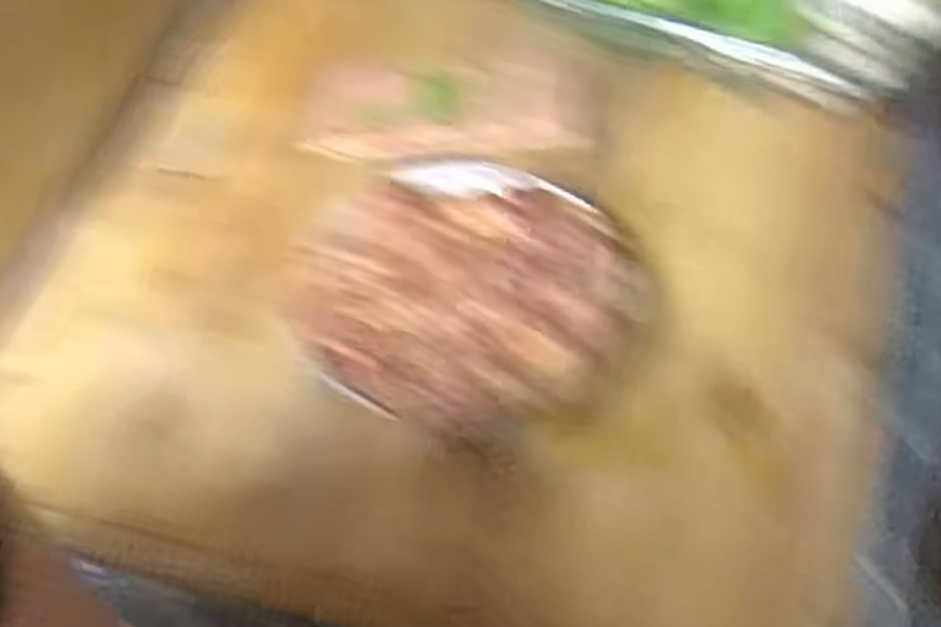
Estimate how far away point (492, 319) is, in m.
0.604
